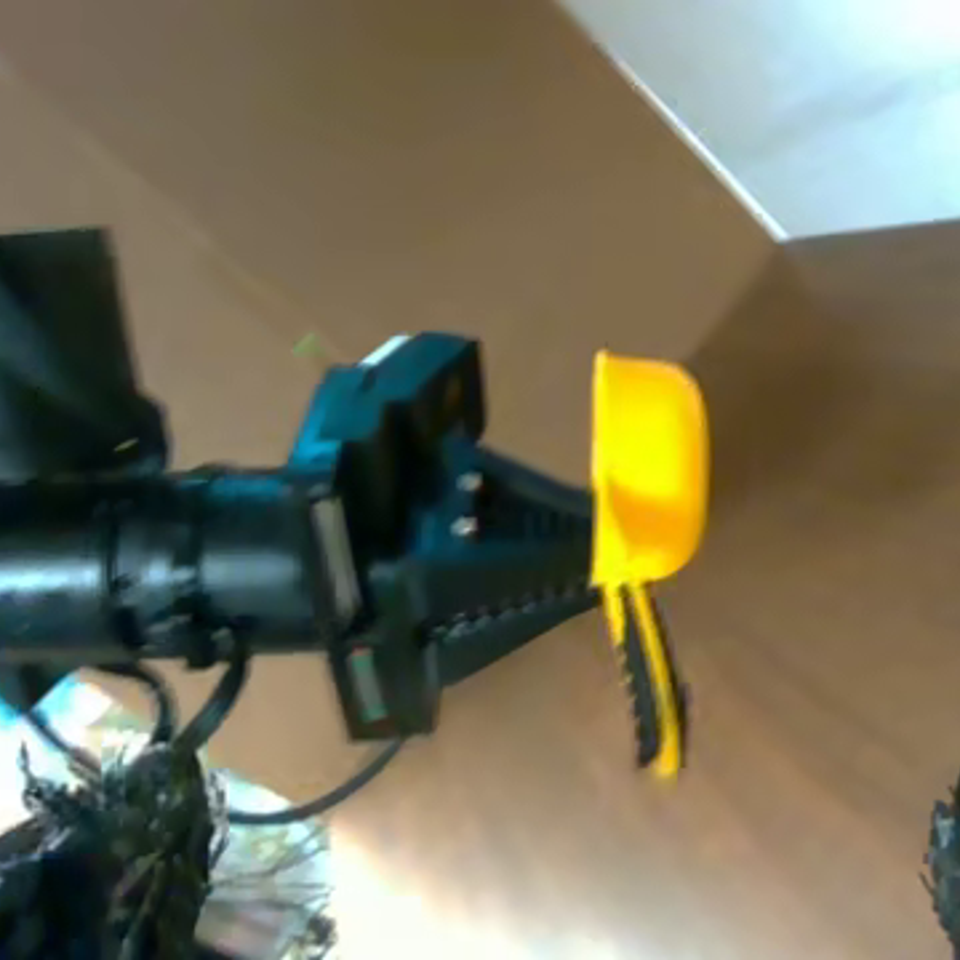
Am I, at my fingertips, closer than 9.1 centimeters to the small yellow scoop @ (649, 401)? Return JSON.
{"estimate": false}
